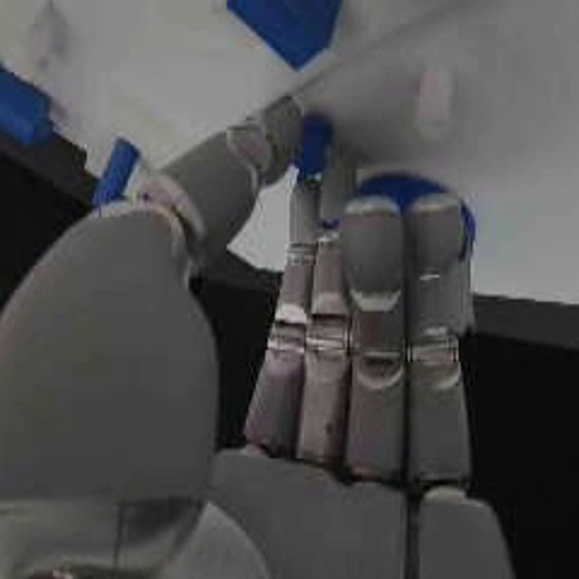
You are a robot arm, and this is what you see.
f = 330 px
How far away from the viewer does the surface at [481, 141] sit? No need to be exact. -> 9 centimeters
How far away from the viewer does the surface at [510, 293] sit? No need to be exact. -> 17 centimeters
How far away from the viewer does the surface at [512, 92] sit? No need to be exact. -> 7 centimeters
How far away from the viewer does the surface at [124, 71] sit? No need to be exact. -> 13 centimeters
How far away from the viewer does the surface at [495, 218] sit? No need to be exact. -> 12 centimeters
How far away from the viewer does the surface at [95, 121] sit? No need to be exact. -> 18 centimeters
